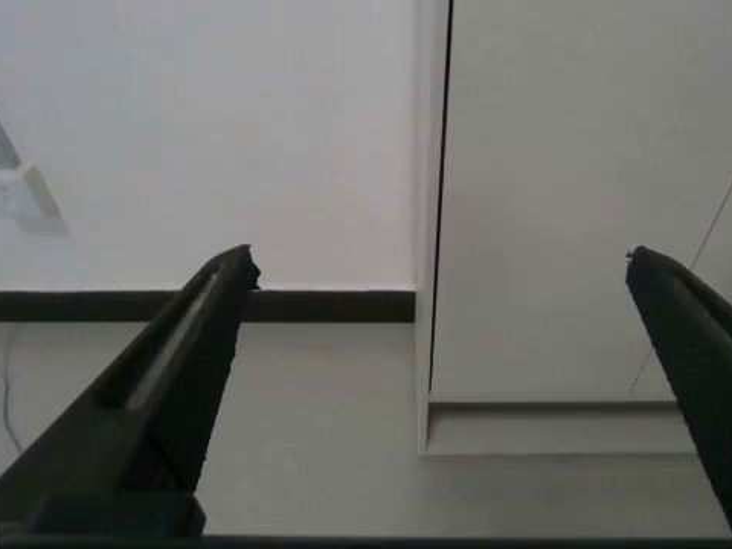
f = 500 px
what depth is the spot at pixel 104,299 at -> roughly 92.1 cm
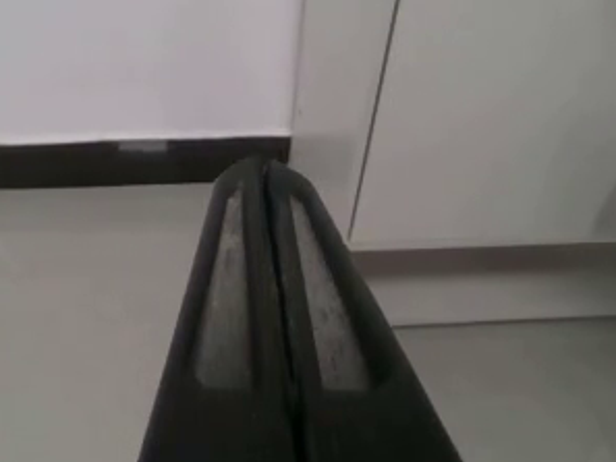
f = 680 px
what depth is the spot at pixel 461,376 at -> roughly 84.1 cm
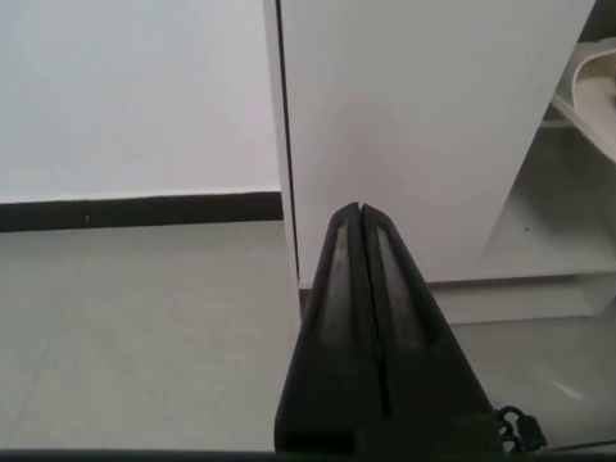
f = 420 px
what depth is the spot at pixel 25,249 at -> roughly 84.4 cm
